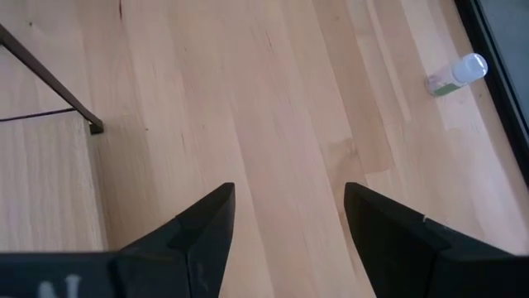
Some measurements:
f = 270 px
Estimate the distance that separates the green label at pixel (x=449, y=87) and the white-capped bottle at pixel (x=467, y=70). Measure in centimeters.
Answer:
approx. 3.0 centimeters
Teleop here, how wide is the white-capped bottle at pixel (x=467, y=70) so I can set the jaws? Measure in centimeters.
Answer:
approx. 2.9 centimeters
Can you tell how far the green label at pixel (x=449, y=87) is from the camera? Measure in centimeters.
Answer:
approx. 34.7 centimeters
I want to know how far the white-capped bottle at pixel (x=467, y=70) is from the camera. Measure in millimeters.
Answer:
approx. 321 millimeters
